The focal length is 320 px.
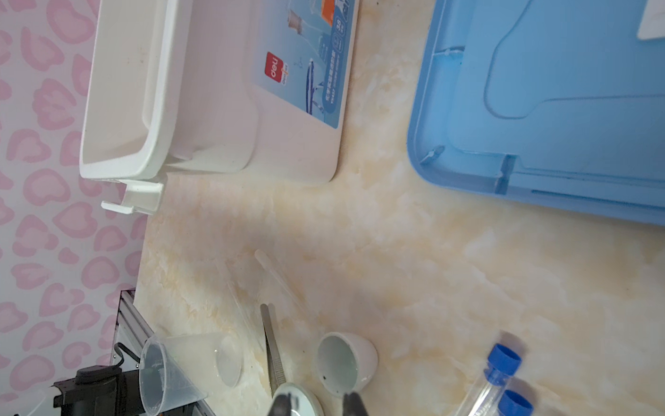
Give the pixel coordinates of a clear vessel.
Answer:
[179,372]

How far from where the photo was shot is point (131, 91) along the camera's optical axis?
34.5cm

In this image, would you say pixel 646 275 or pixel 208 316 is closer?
pixel 646 275

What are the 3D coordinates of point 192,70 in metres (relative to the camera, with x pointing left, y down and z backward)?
(0.081, -0.073, -0.183)

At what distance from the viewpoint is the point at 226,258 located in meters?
0.42

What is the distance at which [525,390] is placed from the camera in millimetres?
187

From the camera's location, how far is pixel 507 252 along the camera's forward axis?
0.672 feet

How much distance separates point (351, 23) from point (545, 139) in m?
0.19

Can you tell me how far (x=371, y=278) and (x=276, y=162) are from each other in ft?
0.39

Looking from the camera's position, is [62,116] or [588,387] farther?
[62,116]

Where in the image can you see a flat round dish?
(299, 407)

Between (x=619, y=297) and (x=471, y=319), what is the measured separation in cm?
7.5

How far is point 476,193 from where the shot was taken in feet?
0.68

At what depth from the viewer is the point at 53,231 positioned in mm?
617

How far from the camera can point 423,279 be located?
238mm

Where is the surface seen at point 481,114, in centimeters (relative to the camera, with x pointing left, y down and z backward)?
(-9.9, -5.8, -22.3)

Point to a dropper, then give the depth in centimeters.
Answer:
(265,260), 36.4 centimeters

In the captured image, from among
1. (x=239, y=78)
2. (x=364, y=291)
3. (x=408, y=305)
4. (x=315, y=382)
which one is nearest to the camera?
(x=239, y=78)

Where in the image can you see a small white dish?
(348,363)

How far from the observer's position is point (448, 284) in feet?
0.74

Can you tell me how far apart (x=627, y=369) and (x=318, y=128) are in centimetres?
24.0
